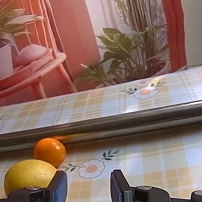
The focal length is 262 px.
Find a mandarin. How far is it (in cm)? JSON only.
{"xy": [50, 151], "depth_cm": 30.7}
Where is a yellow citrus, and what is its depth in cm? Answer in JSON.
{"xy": [30, 176], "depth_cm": 24.5}
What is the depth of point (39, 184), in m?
0.242
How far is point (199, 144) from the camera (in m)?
0.279
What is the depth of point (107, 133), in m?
0.321
